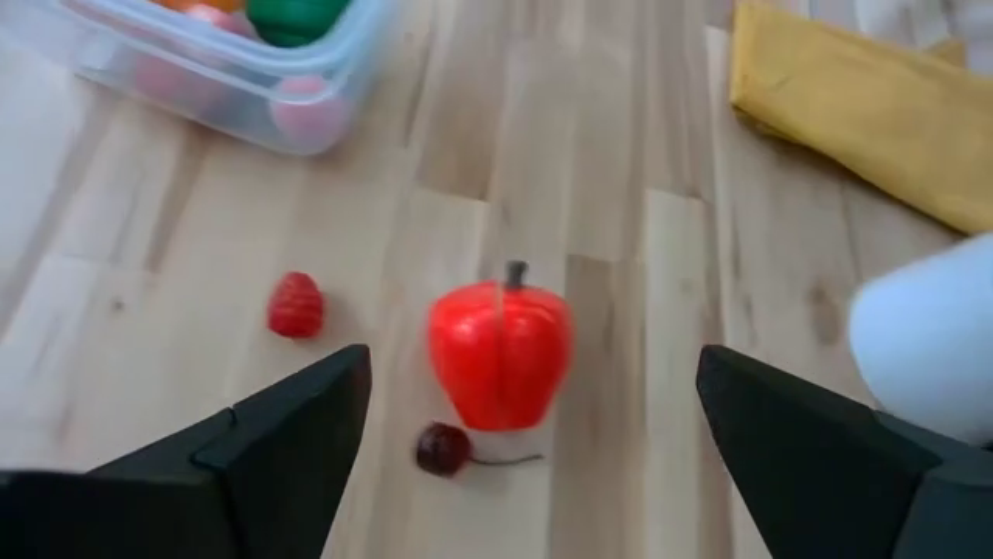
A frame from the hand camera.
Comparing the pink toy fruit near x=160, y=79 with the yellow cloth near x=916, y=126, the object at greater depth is the yellow cloth.
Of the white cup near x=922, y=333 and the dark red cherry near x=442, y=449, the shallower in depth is the dark red cherry.
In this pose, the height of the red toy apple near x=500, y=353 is 5 cm.
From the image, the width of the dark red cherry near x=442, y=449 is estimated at 2 cm.
